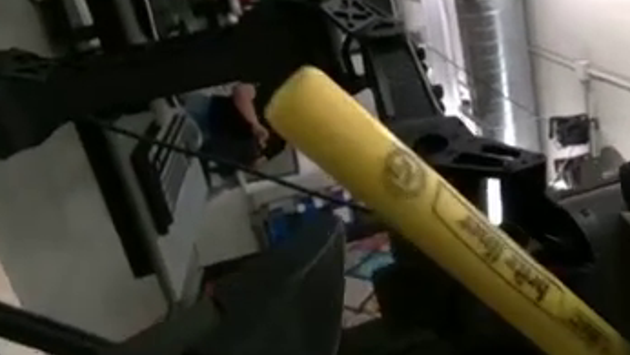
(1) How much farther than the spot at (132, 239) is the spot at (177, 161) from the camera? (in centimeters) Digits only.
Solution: 17.9
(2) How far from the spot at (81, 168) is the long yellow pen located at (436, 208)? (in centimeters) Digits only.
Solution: 329.4
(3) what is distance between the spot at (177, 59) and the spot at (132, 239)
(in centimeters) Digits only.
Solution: 61.4
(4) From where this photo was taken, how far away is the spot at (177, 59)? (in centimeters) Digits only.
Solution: 51.8
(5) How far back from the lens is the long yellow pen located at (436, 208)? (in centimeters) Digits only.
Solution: 8.6
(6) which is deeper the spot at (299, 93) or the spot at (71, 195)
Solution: spot at (71, 195)
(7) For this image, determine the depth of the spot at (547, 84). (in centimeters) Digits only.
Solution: 393.3
